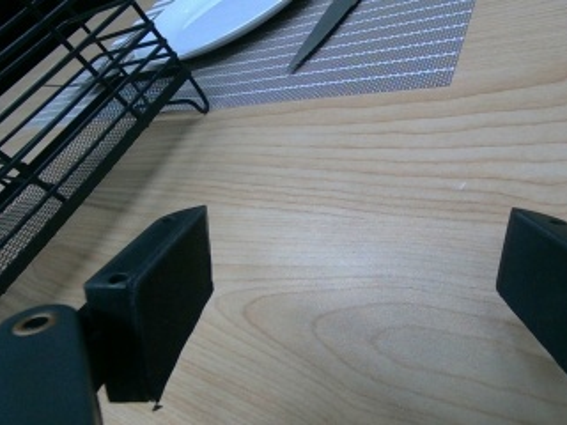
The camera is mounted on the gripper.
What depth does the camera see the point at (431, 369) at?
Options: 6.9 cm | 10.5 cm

10.5 cm

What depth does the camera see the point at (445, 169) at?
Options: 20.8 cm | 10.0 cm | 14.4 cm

14.4 cm

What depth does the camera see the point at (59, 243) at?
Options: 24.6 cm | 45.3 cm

24.6 cm

